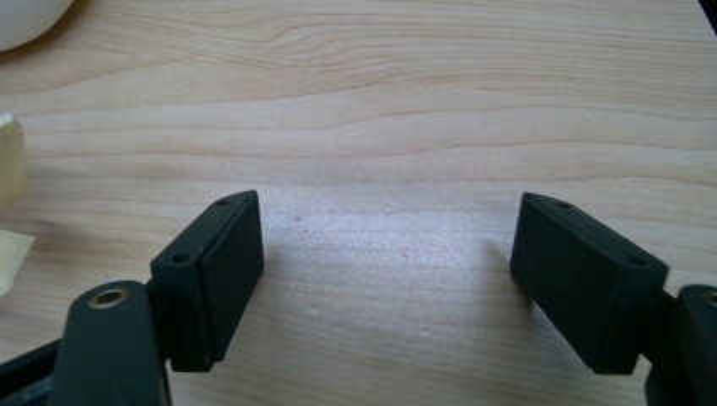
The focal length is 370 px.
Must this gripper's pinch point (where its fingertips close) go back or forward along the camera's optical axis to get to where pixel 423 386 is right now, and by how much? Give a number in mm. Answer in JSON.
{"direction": "back", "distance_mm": 25}

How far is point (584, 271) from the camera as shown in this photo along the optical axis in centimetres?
6.8

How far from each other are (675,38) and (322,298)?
6.80 inches

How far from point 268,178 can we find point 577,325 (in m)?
0.090

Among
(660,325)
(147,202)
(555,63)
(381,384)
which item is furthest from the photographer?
(555,63)

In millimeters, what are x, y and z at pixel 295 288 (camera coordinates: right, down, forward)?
(-17, 23, 99)

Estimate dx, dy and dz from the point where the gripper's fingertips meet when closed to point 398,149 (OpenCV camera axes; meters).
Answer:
(0.004, -0.024, 0.008)

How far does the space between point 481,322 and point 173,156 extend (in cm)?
10.6

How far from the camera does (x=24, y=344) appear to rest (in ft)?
0.302

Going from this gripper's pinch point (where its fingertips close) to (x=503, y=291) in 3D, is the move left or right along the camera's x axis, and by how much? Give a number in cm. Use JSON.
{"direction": "right", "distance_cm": 3.0}

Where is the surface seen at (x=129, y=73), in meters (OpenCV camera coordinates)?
(-0.087, -0.049, 0.139)

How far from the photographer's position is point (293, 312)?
0.096 metres

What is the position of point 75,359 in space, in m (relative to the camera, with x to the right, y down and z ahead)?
(-0.034, 0.019, 0.044)

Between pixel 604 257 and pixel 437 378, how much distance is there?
0.047 metres

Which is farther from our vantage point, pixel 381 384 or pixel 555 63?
pixel 555 63

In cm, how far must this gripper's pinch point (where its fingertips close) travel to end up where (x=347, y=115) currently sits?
4.2

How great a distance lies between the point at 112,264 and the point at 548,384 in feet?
0.388

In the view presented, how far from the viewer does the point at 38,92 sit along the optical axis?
5.26 inches

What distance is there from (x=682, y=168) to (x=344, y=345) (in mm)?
120

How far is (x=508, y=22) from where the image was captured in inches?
5.98

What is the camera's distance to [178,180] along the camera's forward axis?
0.116 m

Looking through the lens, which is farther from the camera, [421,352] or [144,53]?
[144,53]

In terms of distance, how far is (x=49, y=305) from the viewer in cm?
9.7

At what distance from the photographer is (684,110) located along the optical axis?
12.9 cm

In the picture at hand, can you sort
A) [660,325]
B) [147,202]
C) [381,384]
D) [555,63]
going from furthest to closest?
[555,63] > [147,202] > [381,384] > [660,325]

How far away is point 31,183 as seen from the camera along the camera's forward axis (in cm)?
11.5
